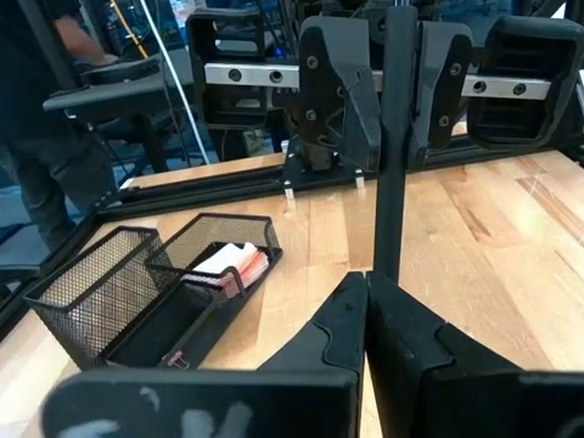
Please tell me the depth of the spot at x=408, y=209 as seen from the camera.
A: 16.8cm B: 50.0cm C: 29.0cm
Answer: B
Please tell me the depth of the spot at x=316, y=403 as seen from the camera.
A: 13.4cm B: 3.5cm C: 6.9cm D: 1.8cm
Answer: B
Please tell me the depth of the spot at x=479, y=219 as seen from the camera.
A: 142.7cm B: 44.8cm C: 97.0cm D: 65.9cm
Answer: B
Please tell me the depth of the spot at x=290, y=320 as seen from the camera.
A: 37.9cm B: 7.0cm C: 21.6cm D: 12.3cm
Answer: A
